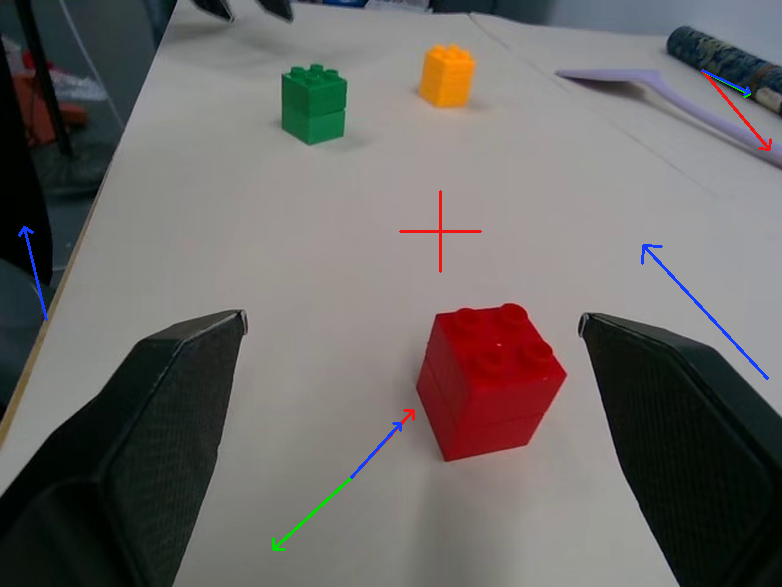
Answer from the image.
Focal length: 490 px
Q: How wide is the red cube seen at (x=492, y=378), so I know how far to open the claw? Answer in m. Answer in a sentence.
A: The true width of the red cube seen at (x=492, y=378) is 0.050 metres.
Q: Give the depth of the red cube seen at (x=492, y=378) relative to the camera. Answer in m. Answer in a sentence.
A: Seen from the camera, the red cube seen at (x=492, y=378) lies at a depth of 0.139 metres.
